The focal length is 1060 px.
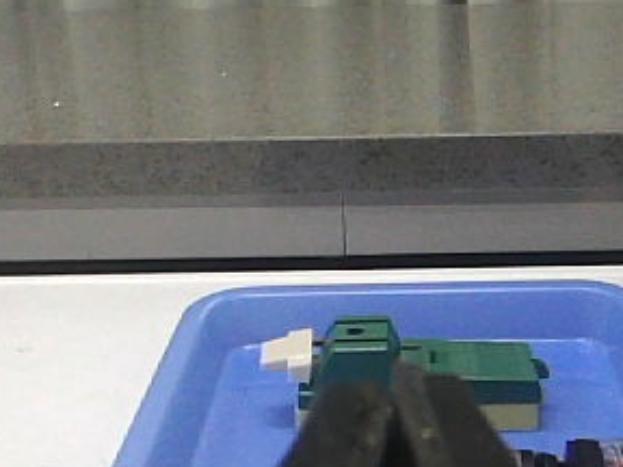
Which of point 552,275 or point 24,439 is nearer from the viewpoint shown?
point 24,439

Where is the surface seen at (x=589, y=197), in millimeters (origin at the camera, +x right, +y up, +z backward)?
(190, 24, -712)

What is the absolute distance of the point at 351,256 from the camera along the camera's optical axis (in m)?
0.750

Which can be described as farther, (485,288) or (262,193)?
(262,193)

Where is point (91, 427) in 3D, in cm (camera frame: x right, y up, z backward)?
(-11.2, -10.0, -56.2)

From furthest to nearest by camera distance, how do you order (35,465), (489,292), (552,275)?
(552,275) → (489,292) → (35,465)

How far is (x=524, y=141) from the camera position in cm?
69.6

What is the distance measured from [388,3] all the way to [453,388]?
121.3 cm

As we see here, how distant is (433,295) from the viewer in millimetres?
620

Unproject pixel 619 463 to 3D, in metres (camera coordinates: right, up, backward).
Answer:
(0.129, -0.097, -0.440)

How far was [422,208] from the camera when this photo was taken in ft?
2.389

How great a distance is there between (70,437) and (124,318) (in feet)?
0.454

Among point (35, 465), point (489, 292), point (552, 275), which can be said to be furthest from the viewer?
point (552, 275)

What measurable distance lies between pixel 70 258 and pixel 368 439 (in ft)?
2.247

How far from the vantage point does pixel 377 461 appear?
0.337 ft

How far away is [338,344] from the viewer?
524mm

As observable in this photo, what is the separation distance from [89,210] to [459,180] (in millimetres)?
256

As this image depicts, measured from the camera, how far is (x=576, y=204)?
0.716 meters

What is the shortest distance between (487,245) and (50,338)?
0.974ft

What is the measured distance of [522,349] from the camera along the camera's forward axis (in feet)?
1.781

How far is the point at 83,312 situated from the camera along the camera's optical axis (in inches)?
27.40

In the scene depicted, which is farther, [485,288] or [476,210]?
[476,210]

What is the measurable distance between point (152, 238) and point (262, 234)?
0.254 ft
